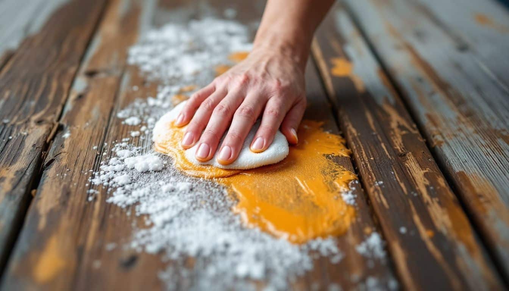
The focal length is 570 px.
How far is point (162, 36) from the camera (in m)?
0.926
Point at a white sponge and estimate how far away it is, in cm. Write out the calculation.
Location: (244, 153)
Edges: (153, 129), (284, 157)
Span in the image = sqrt((284 - 153)^2 + (157 - 129)^2) = 134 px
Actual span ≈ 15.0 cm
Distance from the camera = focal length * actual span / span in the image = 570 * 15.0 / 134 = 63.8 cm
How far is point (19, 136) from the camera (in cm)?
68.1
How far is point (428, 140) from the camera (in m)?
0.681
